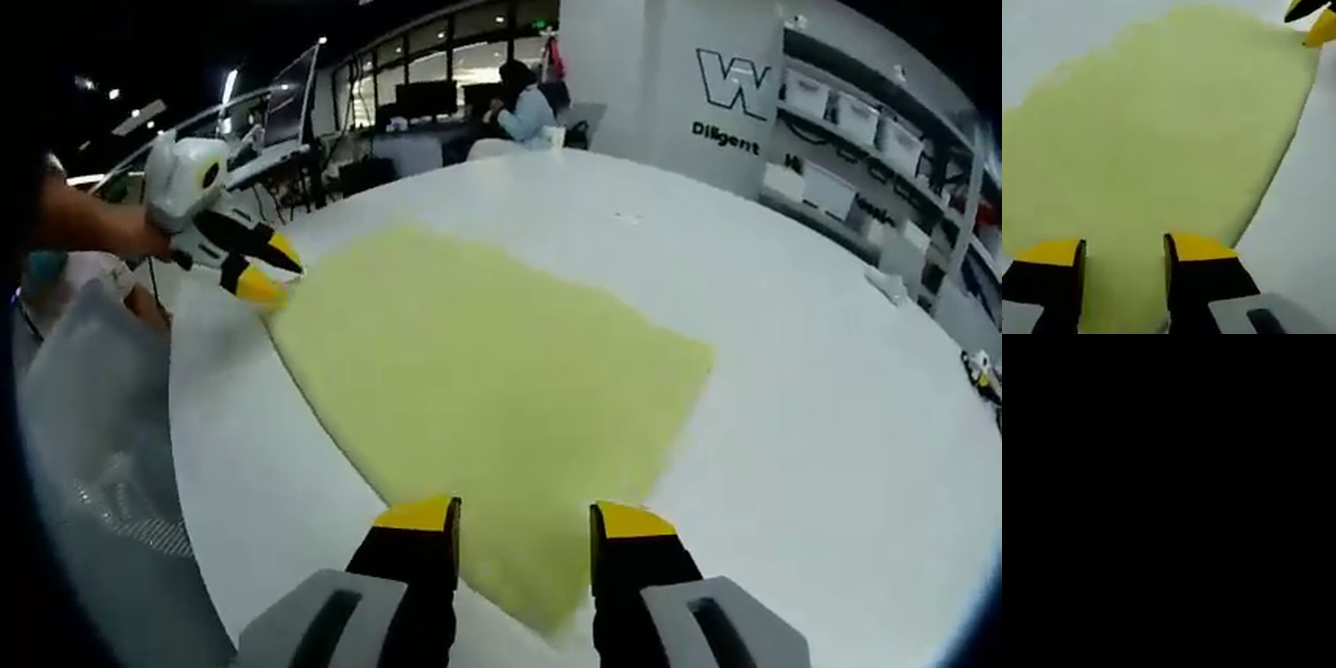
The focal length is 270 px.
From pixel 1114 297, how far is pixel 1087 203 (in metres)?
0.065

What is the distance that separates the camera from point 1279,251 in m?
0.152

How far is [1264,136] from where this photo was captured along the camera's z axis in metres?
0.203

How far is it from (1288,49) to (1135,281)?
288mm

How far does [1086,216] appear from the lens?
164 mm

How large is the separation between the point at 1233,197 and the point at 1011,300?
0.138 metres

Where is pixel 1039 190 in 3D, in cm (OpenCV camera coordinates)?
(-8.7, 1.9, 17.3)

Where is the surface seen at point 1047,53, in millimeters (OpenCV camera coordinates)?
(-148, -137, 291)

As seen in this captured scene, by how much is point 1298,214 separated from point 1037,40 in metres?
0.368

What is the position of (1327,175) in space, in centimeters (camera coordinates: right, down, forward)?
(11.9, 1.2, 18.1)

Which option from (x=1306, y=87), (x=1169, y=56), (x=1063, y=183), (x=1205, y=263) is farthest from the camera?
(x=1169, y=56)

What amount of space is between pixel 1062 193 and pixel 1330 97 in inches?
9.97

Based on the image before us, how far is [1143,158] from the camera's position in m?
0.191

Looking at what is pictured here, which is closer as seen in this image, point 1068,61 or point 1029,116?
point 1029,116

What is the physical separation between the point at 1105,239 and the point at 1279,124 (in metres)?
0.157

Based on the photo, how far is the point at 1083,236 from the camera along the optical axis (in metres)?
0.153

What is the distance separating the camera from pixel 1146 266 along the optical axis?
140mm

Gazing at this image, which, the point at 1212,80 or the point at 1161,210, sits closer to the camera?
the point at 1161,210

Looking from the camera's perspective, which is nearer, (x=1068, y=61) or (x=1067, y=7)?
(x=1068, y=61)

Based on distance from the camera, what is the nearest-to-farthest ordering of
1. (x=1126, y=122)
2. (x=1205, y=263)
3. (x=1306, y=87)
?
(x=1205, y=263) → (x=1126, y=122) → (x=1306, y=87)

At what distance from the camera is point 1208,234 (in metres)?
0.157

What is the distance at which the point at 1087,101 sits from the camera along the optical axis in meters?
0.227

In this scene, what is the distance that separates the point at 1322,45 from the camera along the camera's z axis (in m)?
0.294
